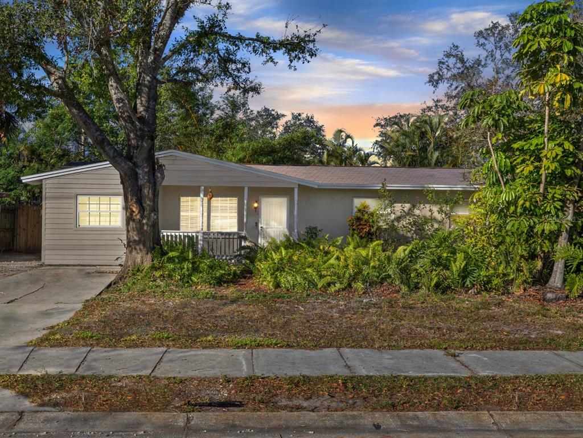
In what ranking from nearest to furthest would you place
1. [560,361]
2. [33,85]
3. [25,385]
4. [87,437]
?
[87,437], [25,385], [560,361], [33,85]

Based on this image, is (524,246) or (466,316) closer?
(466,316)

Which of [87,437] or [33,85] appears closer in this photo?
[87,437]

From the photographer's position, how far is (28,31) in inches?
454

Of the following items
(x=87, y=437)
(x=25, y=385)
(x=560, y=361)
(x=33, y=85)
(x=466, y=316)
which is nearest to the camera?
(x=87, y=437)

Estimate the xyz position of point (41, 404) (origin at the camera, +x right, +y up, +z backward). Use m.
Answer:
(-2.36, -1.75, -5.50)

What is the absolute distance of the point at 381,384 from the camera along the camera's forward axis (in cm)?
619

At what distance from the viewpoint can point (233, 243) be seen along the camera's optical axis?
17.2 metres

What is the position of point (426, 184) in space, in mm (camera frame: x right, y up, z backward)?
(4333, 1108, -18734)

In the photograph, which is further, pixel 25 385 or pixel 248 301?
pixel 248 301

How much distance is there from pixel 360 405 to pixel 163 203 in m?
14.2

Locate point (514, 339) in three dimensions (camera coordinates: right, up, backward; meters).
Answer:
(3.19, -1.72, -8.32)

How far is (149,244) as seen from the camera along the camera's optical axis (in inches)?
533

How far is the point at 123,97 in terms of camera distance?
1315 centimetres

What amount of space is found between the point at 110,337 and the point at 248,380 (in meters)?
2.72

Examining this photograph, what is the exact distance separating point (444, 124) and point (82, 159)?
20854 millimetres

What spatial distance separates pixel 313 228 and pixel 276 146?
1455 cm

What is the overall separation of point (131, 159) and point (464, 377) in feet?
31.1

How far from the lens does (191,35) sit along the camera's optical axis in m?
13.7

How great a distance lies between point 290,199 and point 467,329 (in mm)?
10662

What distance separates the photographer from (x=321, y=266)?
1265cm

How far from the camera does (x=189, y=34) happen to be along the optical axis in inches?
543

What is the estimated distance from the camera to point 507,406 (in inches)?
221
